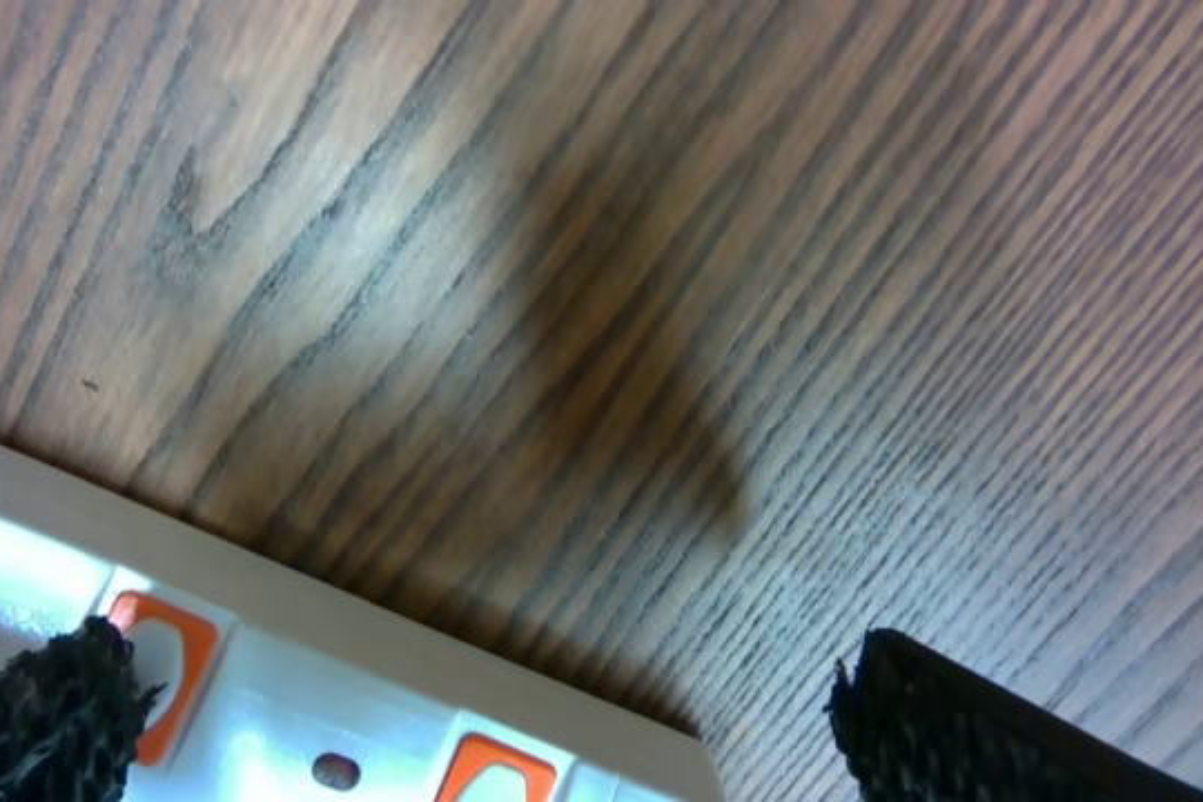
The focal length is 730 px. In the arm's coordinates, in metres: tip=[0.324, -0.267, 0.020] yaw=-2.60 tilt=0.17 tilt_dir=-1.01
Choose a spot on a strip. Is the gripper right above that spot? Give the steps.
Strip: at (335, 658)
Spot straight below the gripper: (506, 562)
Error right in the image ≈ -0.025 m
Error up in the image ≈ -0.006 m
Image right, in the arm's axes = (cos(yaw), sin(yaw)) = (cos(-2.60), sin(-2.60)) = (-0.857, -0.516)
Image up, in the arm's axes = (-sin(yaw), cos(yaw)) = (0.516, -0.857)
Move = error right × image right + error up × image up = -0.025 × (-0.857, -0.516) + (-0.006) × (0.516, -0.857) = (0.018, 0.018) m
New position = tip + move = (0.324, -0.267) + (0.018, 0.018) = (0.342, -0.249) m
Length of the move = √(0.018² + 0.018²) = 0.025 m
Lined up (within 0.02 m)? 0.025 ≥ 0.02, so no
